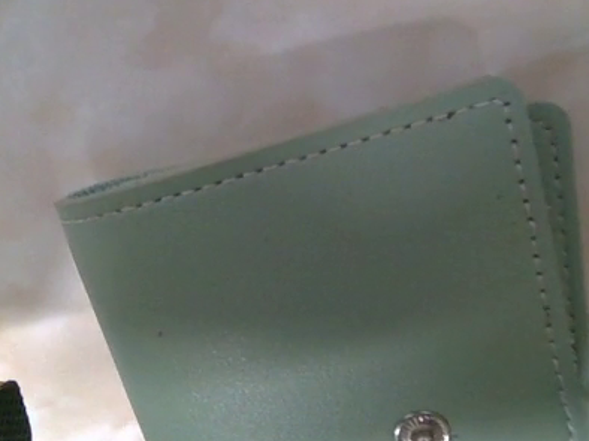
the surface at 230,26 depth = 93 mm.
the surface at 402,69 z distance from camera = 92 mm.
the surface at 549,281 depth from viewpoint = 87 mm.
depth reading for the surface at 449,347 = 91 mm.
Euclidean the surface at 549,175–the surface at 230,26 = 54 mm.
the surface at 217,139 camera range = 99 mm.
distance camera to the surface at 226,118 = 98 mm.
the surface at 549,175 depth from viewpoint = 87 mm.
